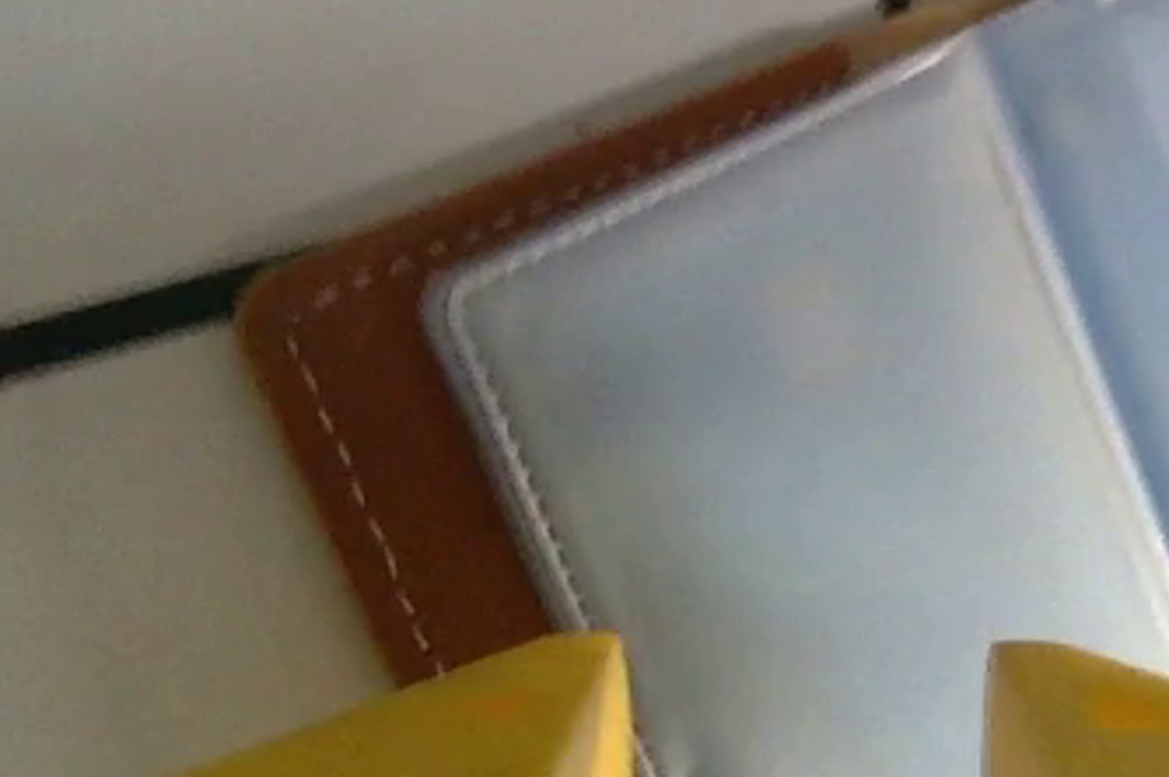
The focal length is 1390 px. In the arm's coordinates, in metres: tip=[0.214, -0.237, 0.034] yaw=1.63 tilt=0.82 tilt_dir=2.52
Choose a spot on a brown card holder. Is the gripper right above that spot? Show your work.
Brown card holder: at (355, 386)
Where the gripper would land: (675, 667)
Offset right in the picture ≈ -0.024 m
Offset up in the picture ≈ 0.021 m
Picture right, in the arm's axes = (cos(yaw), sin(yaw)) = (cos(1.63), sin(1.63)) = (-0.059, 0.998)
Picture up, in the arm's axes = (-sin(yaw), cos(yaw)) = (-0.998, -0.059)
Move = offset right · picture right + offset up · picture up = -0.024 · (-0.059, 0.998) + 0.021 · (-0.998, -0.059) = (-0.020, -0.025) m
Goal = tip + move = (0.214, -0.237) + (-0.020, -0.025) = (0.194, -0.262) m
Length of the move = √((-0.020)² + (-0.025)²) = 0.032 m
Lined up (within 0.02 m)? 0.032 ≥ 0.02, so no
